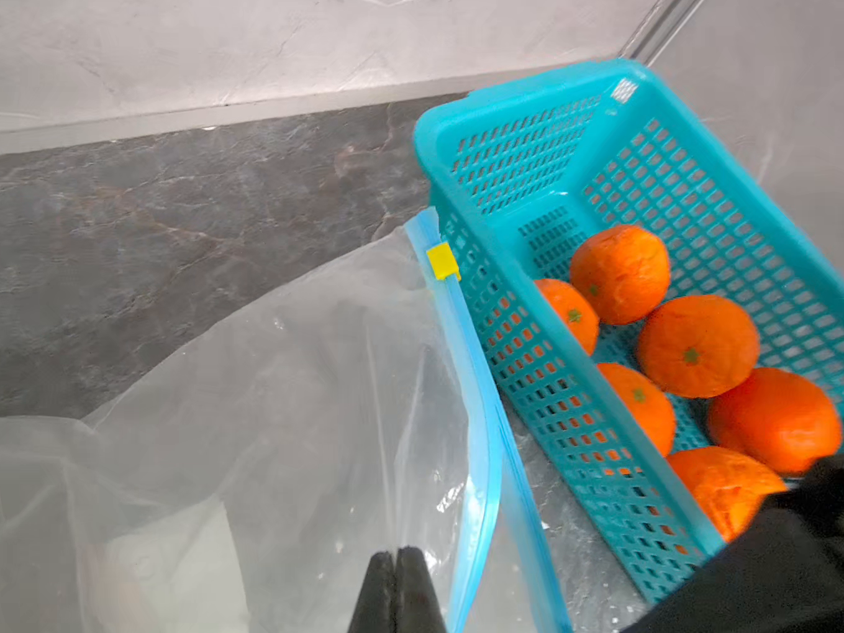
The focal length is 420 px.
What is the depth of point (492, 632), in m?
0.236
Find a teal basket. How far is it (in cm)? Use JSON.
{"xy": [573, 151], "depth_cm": 36.4}
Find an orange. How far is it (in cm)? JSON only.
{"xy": [697, 342], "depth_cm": 29.3}
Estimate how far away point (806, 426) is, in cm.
27.9
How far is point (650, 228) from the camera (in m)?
0.366
